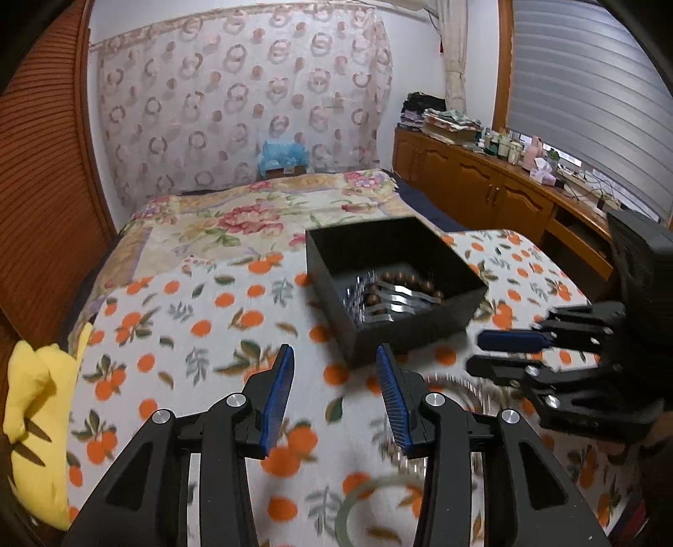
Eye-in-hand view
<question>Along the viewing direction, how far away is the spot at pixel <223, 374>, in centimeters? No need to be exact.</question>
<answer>Around 19cm.</answer>
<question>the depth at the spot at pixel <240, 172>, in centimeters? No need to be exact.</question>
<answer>Around 179cm.</answer>
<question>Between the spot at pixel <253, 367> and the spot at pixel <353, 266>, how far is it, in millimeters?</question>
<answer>Around 151mm.</answer>
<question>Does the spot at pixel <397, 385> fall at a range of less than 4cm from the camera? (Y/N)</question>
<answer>N.</answer>
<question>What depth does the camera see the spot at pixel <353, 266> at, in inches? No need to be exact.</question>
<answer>Around 11in.</answer>
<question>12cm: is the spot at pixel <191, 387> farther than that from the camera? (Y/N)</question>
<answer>Y.</answer>
